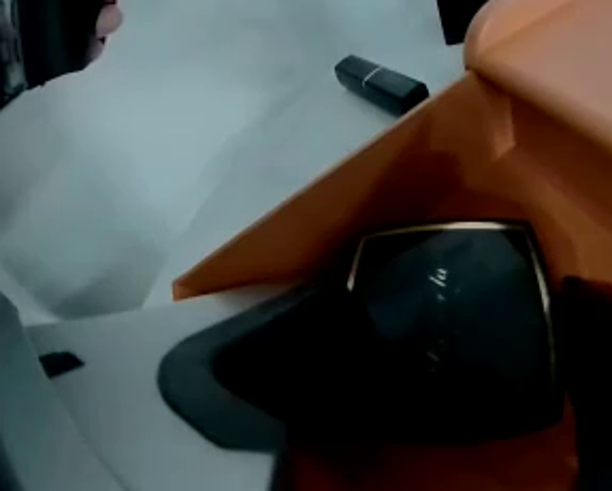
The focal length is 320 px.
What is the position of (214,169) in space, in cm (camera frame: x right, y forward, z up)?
(-10.6, 38.0, 8.0)

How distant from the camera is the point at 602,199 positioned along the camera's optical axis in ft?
0.259

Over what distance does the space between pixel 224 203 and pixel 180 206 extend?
223mm

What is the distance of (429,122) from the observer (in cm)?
9.3

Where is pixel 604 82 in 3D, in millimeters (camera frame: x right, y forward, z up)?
(73, 49, 37)

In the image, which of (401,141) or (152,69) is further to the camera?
(152,69)

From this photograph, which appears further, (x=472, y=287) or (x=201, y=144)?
(x=201, y=144)

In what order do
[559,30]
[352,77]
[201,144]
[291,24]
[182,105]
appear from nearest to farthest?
[559,30]
[352,77]
[291,24]
[182,105]
[201,144]

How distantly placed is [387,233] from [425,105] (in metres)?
0.044

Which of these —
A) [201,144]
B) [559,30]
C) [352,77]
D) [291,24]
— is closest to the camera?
[559,30]

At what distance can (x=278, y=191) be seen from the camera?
0.641 ft

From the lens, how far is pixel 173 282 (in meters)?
0.134

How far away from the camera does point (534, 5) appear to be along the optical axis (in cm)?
6.3

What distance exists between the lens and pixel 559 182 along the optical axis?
0.326 ft

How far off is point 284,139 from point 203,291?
122 millimetres

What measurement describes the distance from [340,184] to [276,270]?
0.046 meters

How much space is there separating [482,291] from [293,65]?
285 mm

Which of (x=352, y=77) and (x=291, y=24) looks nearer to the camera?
(x=352, y=77)

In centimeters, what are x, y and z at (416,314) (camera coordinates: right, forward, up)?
(3.2, 10.0, -2.3)

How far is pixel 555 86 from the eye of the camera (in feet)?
0.188

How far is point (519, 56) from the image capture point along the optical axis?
0.066m

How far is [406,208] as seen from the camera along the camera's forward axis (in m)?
0.125

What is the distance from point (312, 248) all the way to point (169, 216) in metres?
0.341
